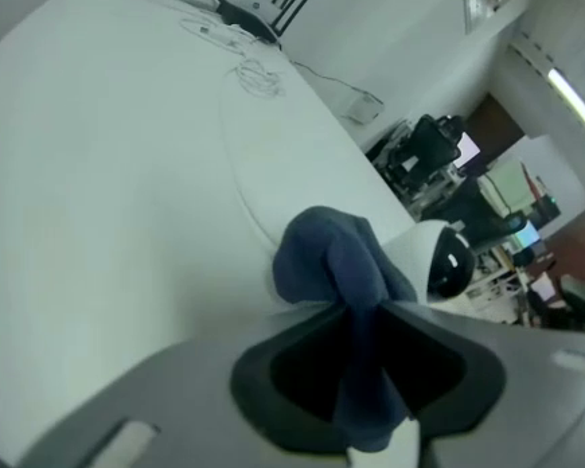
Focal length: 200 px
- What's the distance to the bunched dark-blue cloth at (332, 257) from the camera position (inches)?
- The camera is 4.1 in from the bunched dark-blue cloth at (332, 257).
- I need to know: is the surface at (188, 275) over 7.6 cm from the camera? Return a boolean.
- True
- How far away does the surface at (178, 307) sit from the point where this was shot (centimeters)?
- Its depth is about 11.9 cm.
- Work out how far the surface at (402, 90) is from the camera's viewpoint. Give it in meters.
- I'd say 1.034 m.
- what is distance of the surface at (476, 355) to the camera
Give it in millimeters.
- Approximately 43 mm.
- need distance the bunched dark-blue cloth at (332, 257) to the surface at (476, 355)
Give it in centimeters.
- ~7.6 cm
